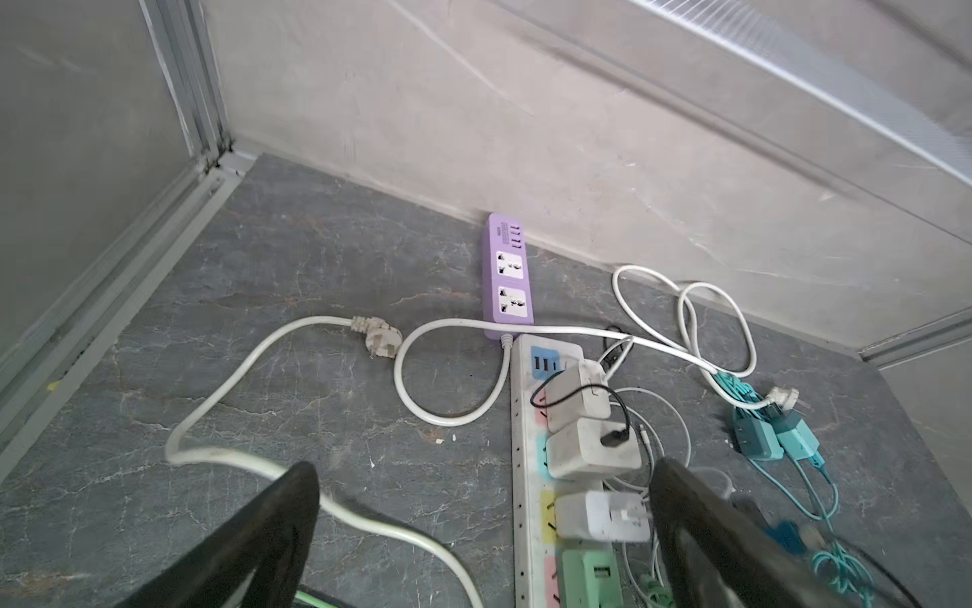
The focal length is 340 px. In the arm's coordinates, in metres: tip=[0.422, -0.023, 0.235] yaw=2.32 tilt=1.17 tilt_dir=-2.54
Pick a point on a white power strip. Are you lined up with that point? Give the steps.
White power strip: pixel (541, 355)
Going straight down, the gripper lands at: (388, 545)
Gap right in the image ≈ 0.131 m
Gap up in the image ≈ 0.154 m
Image right, in the arm's axes = (cos(yaw), sin(yaw)) = (cos(2.32), sin(2.32)) = (-0.681, 0.732)
Image up, in the arm's axes = (-sin(yaw), cos(yaw)) = (-0.732, -0.681)
Move = gap right * image right + gap up * image up = 0.131 * (-0.681, 0.732) + 0.154 * (-0.732, -0.681) = (-0.202, -0.009) m
Target = tip + move = (0.422, -0.023) + (-0.202, -0.009) = (0.220, -0.032) m
Distance to move = sqrt((-0.202)^2 + (-0.009)^2) = 0.202 m
Lined up (within 0.02 m)? 0.202 >= 0.02, so no
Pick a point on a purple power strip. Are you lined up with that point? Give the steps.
Purple power strip: pixel (508, 305)
Going straight down, the gripper lands at: (388, 545)
Gap right in the image ≈ 0.095 m
Gap up in the image ≈ 0.208 m
Image right, in the arm's axes = (cos(yaw), sin(yaw)) = (cos(2.32), sin(2.32)) = (-0.681, 0.732)
Image up, in the arm's axes = (-sin(yaw), cos(yaw)) = (-0.732, -0.681)
Move = gap right * image right + gap up * image up = 0.095 * (-0.681, 0.732) + 0.208 * (-0.732, -0.681) = (-0.217, -0.072) m
Target = tip + move = (0.422, -0.023) + (-0.217, -0.072) = (0.205, -0.095) m
Distance to move = sqrt((-0.217)^2 + (-0.072)^2) = 0.229 m
Lined up (within 0.02 m)? 0.229 >= 0.02, so no
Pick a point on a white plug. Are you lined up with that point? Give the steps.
White plug: pixel (602, 516)
Going straight down, the gripper lands at: (388, 545)
Gap right in the image ≈ 0.138 m
Gap up in the image ≈ 0.012 m
Image right, in the arm's axes = (cos(yaw), sin(yaw)) = (cos(2.32), sin(2.32)) = (-0.681, 0.732)
Image up, in the arm's axes = (-sin(yaw), cos(yaw)) = (-0.732, -0.681)
Move = gap right * image right + gap up * image up = 0.138 * (-0.681, 0.732) + 0.012 * (-0.732, -0.681) = (-0.103, 0.093) m
Target = tip + move = (0.422, -0.023) + (-0.103, 0.093) = (0.319, 0.070) m
Distance to move = sqrt((-0.103)^2 + 0.093^2) = 0.139 m
Lined up (within 0.02 m)? 0.139 >= 0.02, so no
